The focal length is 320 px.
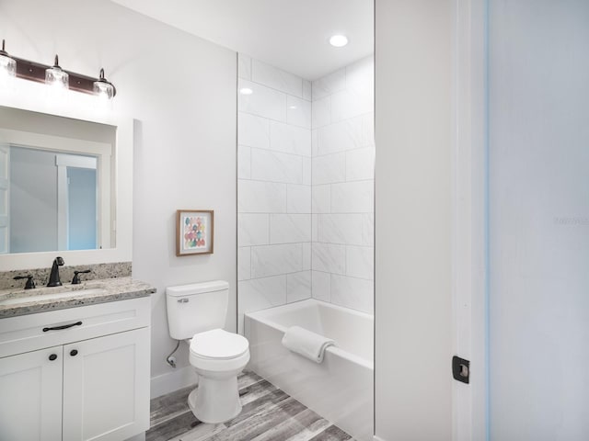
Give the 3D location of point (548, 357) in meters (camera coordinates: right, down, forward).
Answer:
(0.63, 0.34, 0.80)

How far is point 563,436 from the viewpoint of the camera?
0.77 m

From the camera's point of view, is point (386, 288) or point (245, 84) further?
point (245, 84)

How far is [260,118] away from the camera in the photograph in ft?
9.55

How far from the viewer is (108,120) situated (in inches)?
82.4

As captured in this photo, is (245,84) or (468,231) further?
(245,84)

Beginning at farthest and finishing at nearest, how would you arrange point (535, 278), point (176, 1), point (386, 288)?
point (176, 1) → point (386, 288) → point (535, 278)

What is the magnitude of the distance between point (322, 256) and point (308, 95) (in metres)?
1.65

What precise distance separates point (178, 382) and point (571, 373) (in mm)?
2432

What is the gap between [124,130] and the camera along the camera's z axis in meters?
2.16

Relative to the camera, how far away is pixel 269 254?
297cm

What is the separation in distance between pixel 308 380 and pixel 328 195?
1645mm

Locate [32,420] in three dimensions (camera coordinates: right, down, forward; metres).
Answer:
(-1.20, 0.92, 1.47)

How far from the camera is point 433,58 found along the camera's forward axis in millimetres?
1099

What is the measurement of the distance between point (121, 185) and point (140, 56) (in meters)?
0.93

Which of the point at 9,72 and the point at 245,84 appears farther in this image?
the point at 245,84

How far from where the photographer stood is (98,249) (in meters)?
2.06

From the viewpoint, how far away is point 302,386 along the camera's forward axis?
2268mm

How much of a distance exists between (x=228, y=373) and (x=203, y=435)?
0.38 metres

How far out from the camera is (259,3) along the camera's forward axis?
2.11 metres

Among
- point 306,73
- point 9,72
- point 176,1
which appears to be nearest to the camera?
point 9,72

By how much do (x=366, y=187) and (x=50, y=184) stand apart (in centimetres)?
226

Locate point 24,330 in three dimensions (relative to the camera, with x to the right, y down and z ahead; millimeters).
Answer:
(-1235, 503, 1470)
